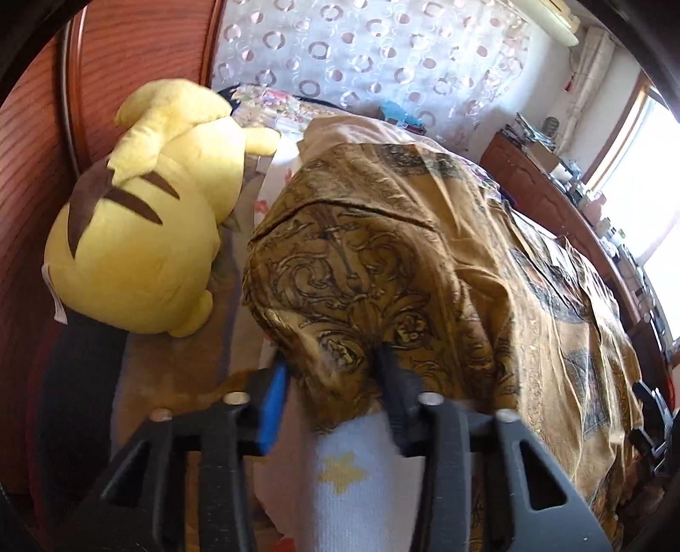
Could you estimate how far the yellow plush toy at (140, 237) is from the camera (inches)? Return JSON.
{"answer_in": 8.3}

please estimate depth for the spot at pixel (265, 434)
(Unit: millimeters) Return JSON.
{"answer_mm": 67}

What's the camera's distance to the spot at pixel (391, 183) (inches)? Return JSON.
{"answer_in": 6.3}

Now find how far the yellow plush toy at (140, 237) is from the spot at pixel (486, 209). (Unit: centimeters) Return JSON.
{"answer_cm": 33.5}

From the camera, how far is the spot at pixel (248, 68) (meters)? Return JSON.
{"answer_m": 1.275}

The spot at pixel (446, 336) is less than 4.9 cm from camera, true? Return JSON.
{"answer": false}

